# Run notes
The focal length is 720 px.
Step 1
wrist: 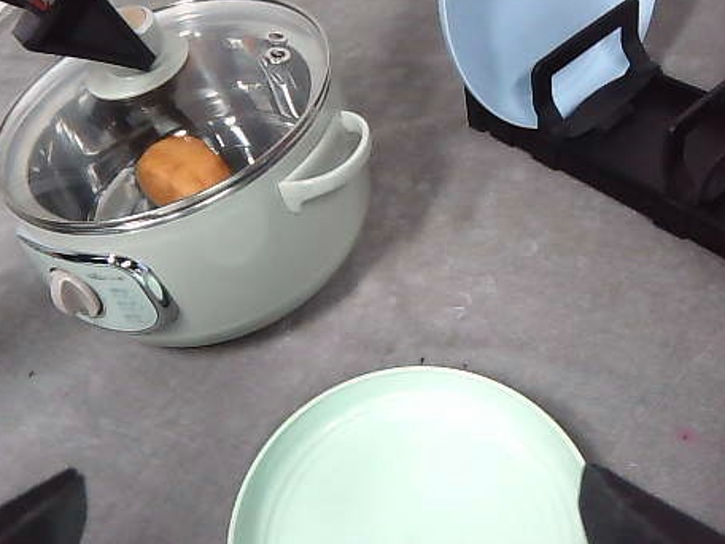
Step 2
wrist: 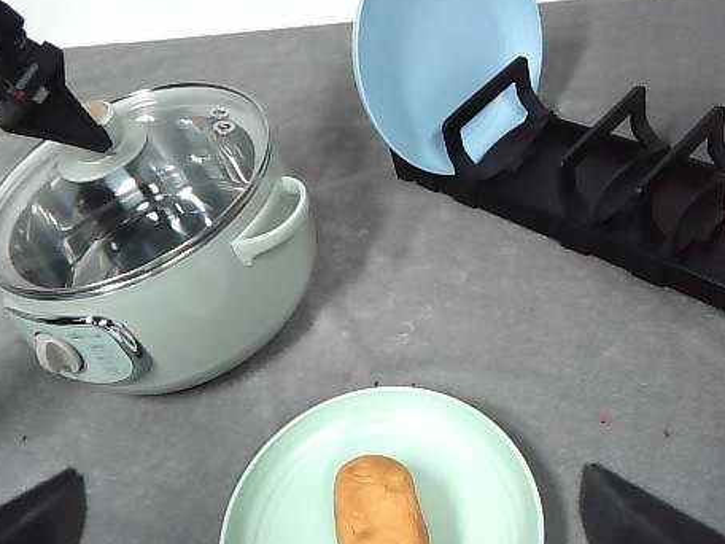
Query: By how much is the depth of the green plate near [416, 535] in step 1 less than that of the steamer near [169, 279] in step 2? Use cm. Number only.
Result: 7.9
